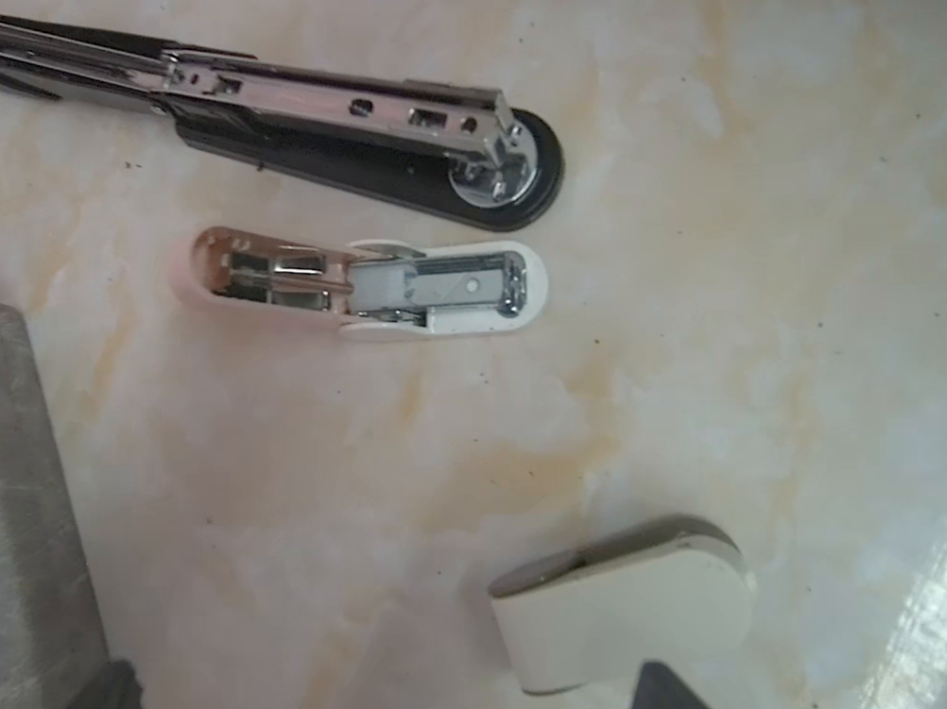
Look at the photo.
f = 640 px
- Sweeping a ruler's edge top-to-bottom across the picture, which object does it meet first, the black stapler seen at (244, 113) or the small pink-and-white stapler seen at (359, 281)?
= the black stapler
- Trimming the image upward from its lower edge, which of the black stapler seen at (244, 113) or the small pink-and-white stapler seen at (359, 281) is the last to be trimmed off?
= the black stapler
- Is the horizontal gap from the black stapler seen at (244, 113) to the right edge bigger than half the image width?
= yes
